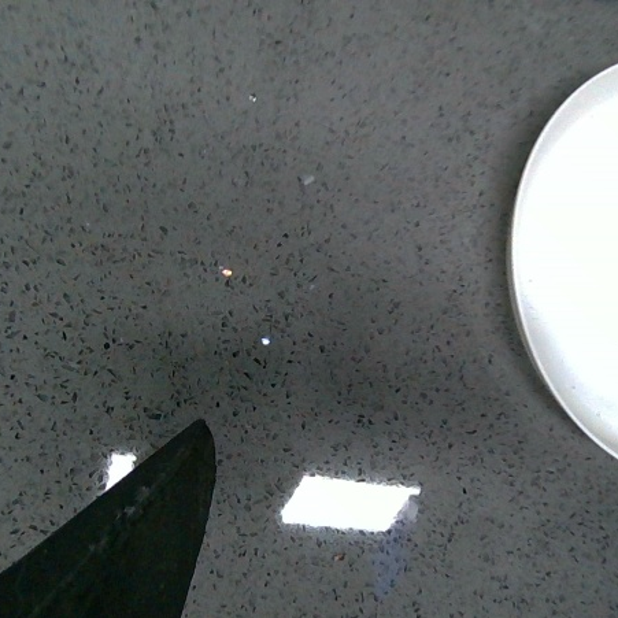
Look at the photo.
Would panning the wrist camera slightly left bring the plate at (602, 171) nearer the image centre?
No.

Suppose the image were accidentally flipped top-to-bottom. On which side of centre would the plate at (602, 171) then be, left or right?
Right.

